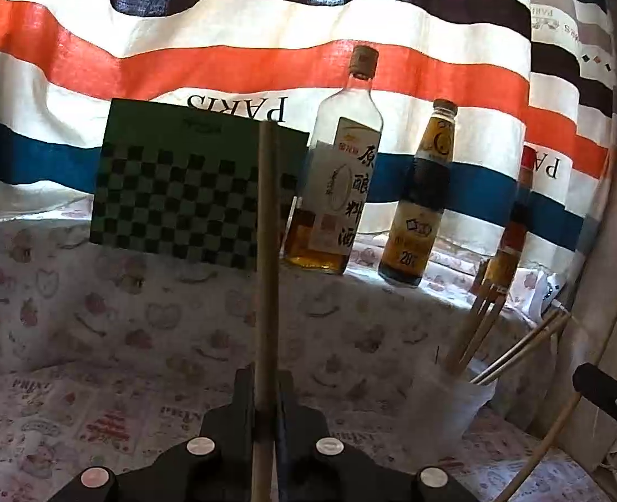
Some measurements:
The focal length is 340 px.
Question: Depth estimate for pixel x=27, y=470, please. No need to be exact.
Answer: roughly 14 cm

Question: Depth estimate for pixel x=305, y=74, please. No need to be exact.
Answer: roughly 37 cm

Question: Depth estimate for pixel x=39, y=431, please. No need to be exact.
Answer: roughly 18 cm

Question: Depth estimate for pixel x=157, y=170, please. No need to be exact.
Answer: roughly 26 cm

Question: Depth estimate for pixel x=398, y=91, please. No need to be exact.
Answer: roughly 38 cm

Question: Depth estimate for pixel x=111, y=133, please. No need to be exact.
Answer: roughly 24 cm

